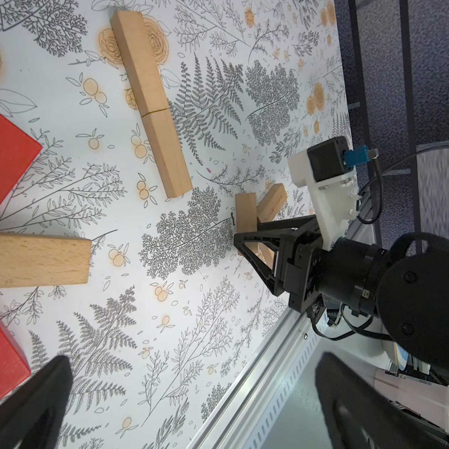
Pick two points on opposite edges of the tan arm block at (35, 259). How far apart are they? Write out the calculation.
True size: about 3.0 cm
Edge pixels: (35, 235), (35, 286)
Apparent size = 286 - 235 = 51 px
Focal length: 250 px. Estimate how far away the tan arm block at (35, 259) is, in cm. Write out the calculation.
Distance = focal length * true size / apparent size = 250 * 3.0 / 51 = 14.7 cm
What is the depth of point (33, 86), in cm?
17.8
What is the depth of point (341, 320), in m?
0.514
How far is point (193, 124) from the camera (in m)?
0.273
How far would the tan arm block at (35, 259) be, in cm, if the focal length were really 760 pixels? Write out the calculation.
Distance = focal length * true size / apparent size = 760 * 3.0 / 51 = 44.7 cm
